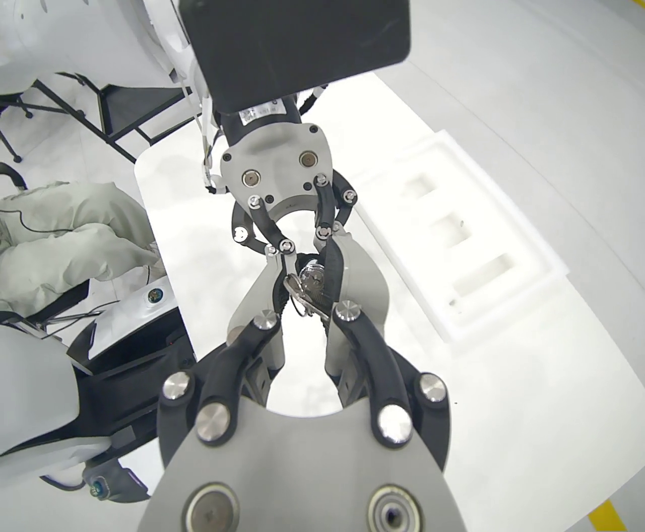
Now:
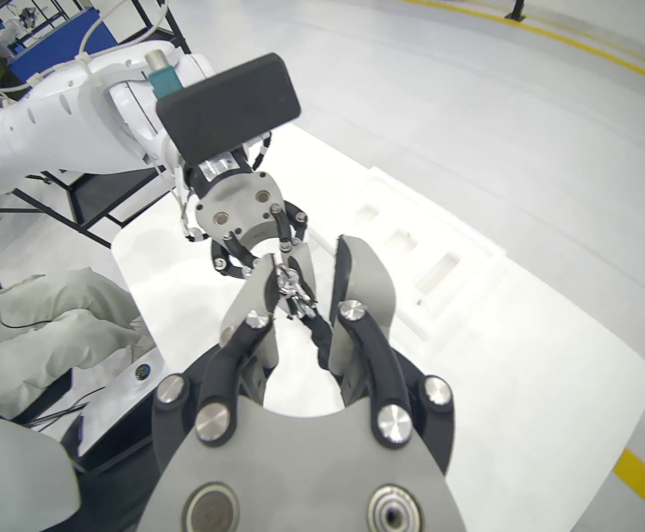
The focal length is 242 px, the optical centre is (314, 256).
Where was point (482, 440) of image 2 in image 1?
[476, 454]
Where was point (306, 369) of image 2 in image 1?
[314, 339]
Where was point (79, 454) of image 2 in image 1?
[89, 357]
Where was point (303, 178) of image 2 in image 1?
[353, 127]
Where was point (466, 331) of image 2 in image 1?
[493, 344]
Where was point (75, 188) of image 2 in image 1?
[106, 94]
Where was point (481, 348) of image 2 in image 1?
[505, 365]
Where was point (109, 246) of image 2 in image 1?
[134, 162]
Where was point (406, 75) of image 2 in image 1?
[494, 23]
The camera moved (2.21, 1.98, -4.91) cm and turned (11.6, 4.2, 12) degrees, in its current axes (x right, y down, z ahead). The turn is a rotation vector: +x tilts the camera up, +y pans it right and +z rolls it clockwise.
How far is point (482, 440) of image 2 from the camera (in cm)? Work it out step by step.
Same point in image 1: (476, 454)
Lens distortion: too large to triangulate
Depth ≈ 32.4 cm
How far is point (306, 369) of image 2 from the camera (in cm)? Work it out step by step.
Same point in image 1: (314, 339)
Lens distortion: small
Corrected for the turn = (314, 339) rotated by (-11.6, -4.2, -12) degrees = (320, 398)
Shift in y = 398 − 369 = 29 px
Pixels from centre = 398 − 256 = 142 px
Depth = (focal length × move down − pixels from centre × move ahead) / shift = (242 × 1.98 − 142 × (-4.91)) / 29 = (479.16 − (-697.22)) / 29 = 1176.38 / 29 = 40.6 cm
